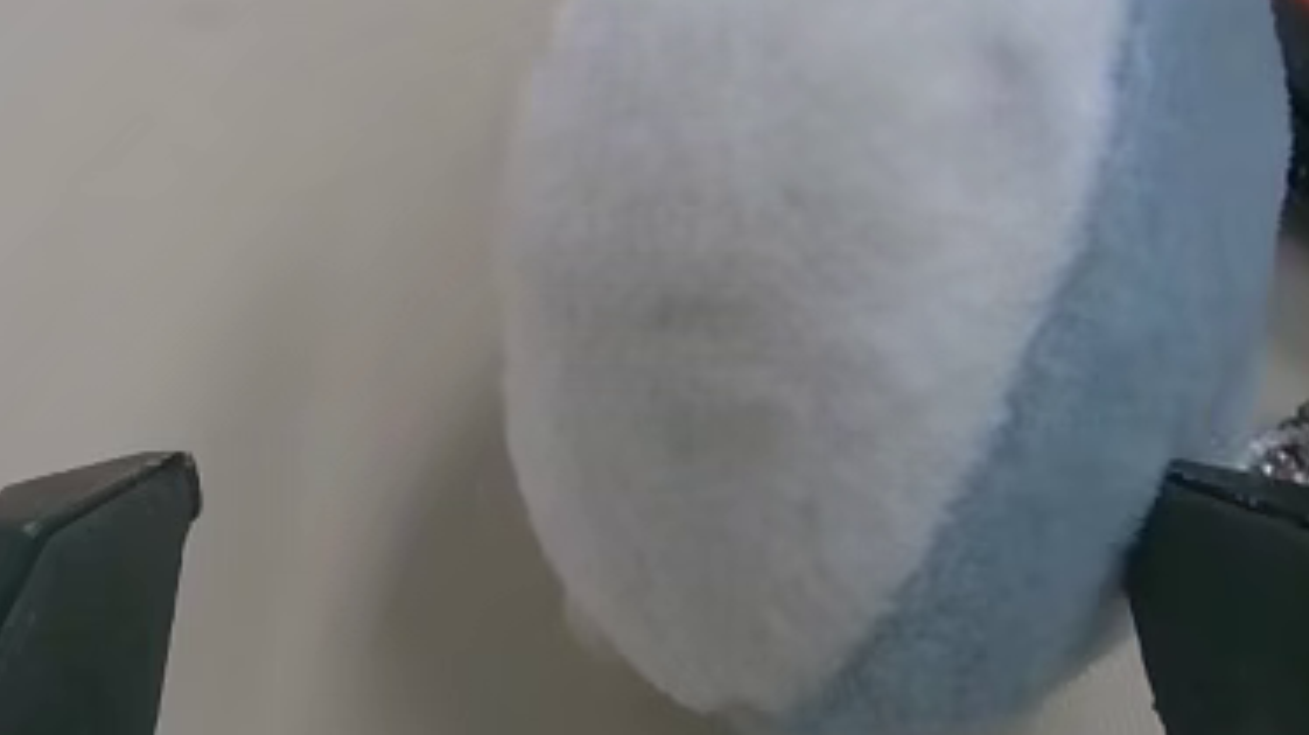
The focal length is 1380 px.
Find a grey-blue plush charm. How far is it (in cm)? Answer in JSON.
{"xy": [887, 271], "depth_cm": 8.7}
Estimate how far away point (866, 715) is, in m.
0.10
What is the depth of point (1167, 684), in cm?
8.9
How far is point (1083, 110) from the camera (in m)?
0.08
